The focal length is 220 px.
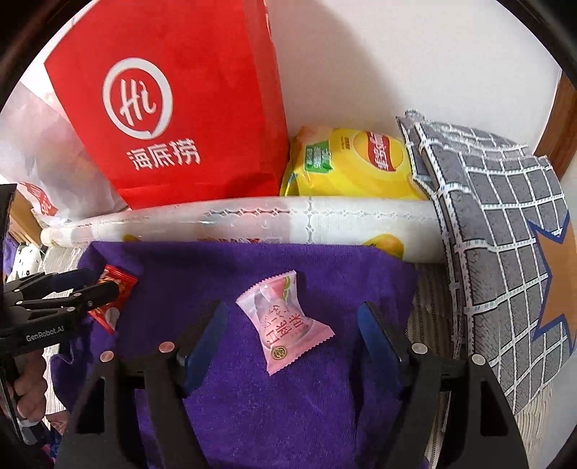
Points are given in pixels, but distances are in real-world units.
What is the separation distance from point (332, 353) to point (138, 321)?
0.596 feet

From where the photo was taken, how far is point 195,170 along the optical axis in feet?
0.615

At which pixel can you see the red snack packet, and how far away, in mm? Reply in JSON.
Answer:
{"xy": [124, 293], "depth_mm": 180}

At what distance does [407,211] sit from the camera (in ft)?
0.546

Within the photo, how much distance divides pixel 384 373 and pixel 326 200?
5.36 inches

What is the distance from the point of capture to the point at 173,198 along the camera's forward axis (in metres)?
0.222

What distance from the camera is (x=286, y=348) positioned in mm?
142

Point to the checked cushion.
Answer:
(505, 224)

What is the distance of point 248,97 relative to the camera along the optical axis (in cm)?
12.5

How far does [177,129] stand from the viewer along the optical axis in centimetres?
14.8

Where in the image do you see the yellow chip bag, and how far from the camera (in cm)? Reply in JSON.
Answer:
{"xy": [346, 162], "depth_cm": 21.1}

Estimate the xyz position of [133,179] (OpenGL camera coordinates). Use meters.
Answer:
(-0.185, 0.077, -0.203)

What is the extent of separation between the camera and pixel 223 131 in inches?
5.94

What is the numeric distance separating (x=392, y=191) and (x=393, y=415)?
195 mm

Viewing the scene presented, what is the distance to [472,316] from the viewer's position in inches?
3.99

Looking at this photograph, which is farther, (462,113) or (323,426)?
(462,113)

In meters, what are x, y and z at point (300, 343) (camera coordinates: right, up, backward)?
(0.006, -0.068, -0.142)

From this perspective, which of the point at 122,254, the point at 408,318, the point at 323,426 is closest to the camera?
the point at 323,426

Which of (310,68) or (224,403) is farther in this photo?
(310,68)

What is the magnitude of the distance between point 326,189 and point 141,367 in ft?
0.629
